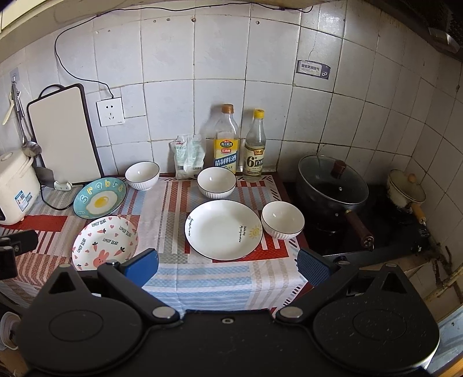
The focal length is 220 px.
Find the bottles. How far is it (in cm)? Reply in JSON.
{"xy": [225, 145], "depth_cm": 64.3}
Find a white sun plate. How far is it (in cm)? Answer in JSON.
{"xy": [223, 228], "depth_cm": 58.4}
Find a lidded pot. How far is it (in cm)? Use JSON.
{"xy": [332, 185], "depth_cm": 59.3}
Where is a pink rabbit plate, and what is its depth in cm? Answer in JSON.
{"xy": [104, 243], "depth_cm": 51.6}
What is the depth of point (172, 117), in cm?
63.0
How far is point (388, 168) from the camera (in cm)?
83.8
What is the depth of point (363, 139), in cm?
72.3
